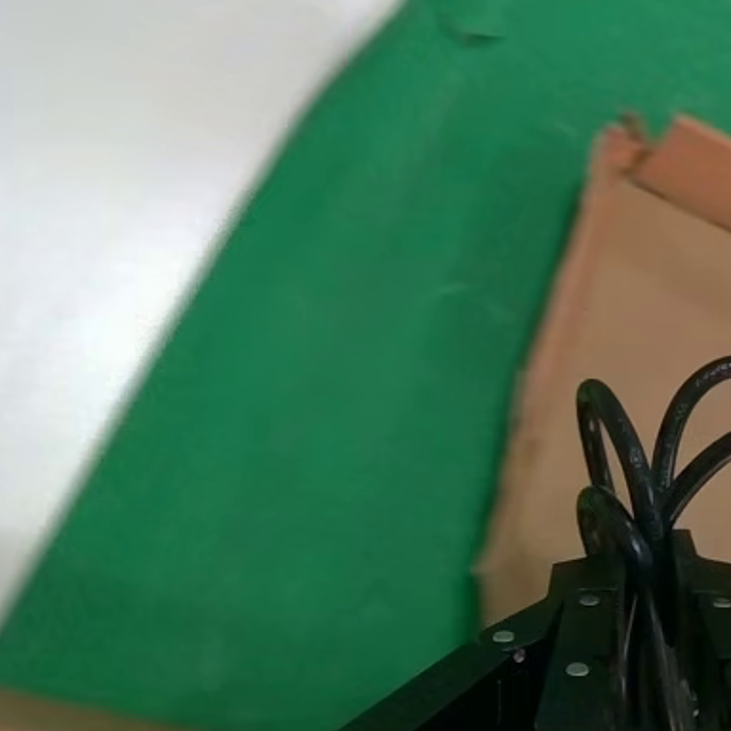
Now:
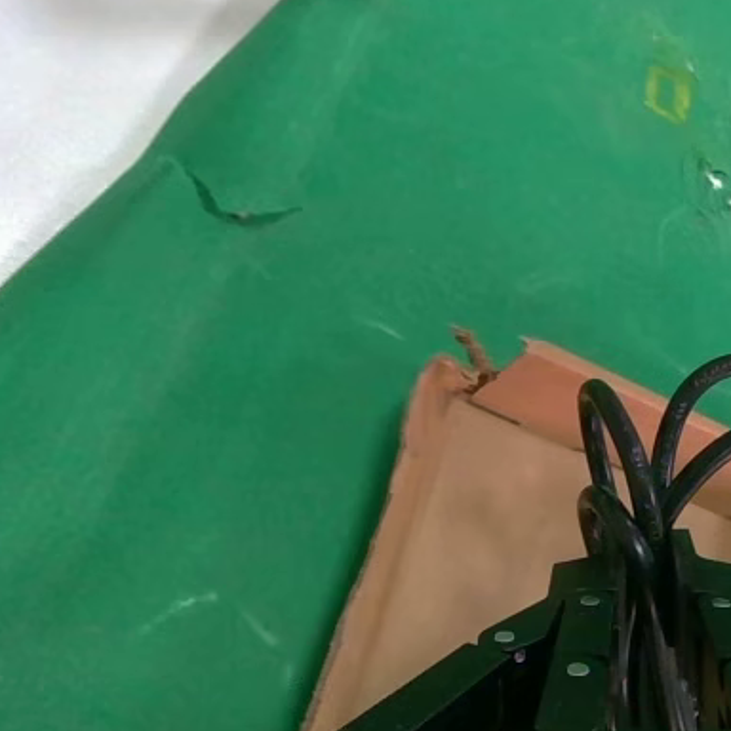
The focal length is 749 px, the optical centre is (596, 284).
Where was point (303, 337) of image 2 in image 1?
[511, 129]
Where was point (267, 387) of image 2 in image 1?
[489, 159]
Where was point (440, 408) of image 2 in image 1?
[611, 181]
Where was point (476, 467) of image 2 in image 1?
[639, 227]
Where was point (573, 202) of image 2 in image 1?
[705, 48]
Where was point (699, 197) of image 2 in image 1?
out of view
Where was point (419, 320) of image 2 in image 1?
[591, 125]
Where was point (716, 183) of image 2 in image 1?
out of view
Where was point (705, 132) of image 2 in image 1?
out of view
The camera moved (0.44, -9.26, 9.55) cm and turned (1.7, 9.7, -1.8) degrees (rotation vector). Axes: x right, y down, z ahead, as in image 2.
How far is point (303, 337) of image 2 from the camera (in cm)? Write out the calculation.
In image 1: (511, 129)
Lens distortion: small
Without the rotation = (511, 129) rotated by (-1.7, -9.7, 1.8) degrees = (384, 143)
Shift in y = 143 − 337 = -194 px
Pixels from centre = 143 − 284 = -141 px
Depth = (focal length × move down − pixels from centre × move ahead) / shift = (749 × (-9.26) − (-141) × 9.55) / (-194) = (-6935.74 − (-1346.55)) / (-194) = -5589.19 / (-194) = 28.8 cm
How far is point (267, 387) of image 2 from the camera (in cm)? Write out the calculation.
In image 1: (489, 159)
Lens distortion: small
Without the rotation = (489, 159) rotated by (-1.7, -9.7, 1.8) degrees = (360, 172)
Shift in y = 172 − 387 = -215 px
Pixels from centre = 172 − 284 = -112 px
Depth = (focal length × move down − pixels from centre × move ahead) / shift = (749 × (-9.26) − (-112) × 9.55) / (-215) = (-6935.74 − (-1069.6)) / (-215) = -5866.14 / (-215) = 27.3 cm
